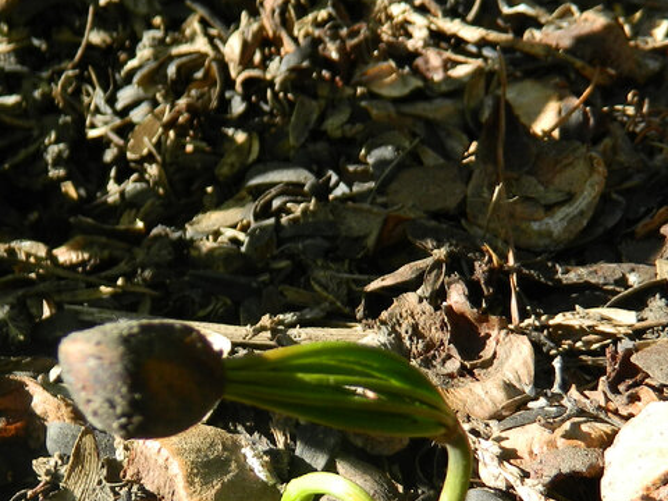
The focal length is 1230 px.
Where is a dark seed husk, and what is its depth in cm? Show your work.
Position in the image: (142, 376)
Edges: (59, 365), (226, 384)
Apparent span = sqrt((226 - 59)^2 + (384 - 365)^2) = 168 px
Real span: about 1.5 cm
Depth = focal length * real span / apparent span = 1230 * 1.5 / 168 = 11.0 cm
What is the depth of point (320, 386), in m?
0.129
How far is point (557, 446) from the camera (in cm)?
16.7
